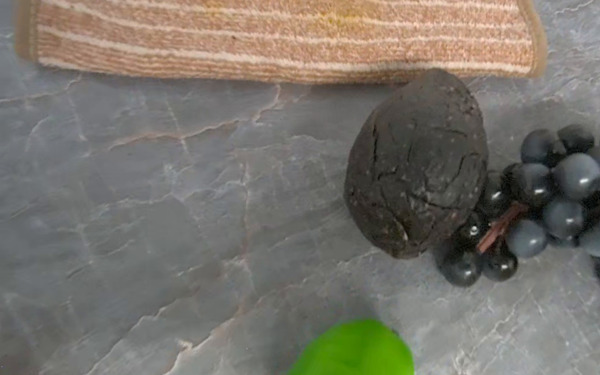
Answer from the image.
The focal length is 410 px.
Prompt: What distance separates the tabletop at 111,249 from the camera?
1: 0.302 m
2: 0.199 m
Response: 2: 0.199 m

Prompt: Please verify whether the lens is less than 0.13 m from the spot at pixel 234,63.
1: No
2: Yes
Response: 1: No

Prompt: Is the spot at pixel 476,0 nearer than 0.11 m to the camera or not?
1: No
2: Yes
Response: 1: No

